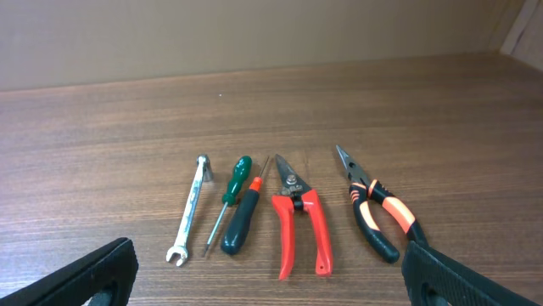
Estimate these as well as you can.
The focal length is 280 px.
Q: What lateral offset separates the screwdriver at column 234, row 237 from the gripper's fingertips?
A: left: 0.033 m
Q: How far forward is the screwdriver at column 234, row 237, measured from the fingertips along where the gripper points?
A: 0.131 m
